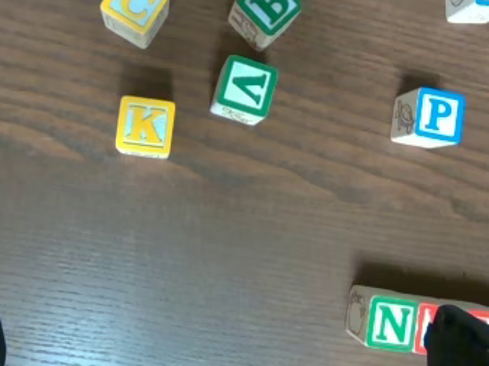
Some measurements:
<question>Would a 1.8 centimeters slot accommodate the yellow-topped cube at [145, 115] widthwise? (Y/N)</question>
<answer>N</answer>
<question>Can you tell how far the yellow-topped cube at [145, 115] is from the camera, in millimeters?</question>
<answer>Depth: 260 millimeters.</answer>
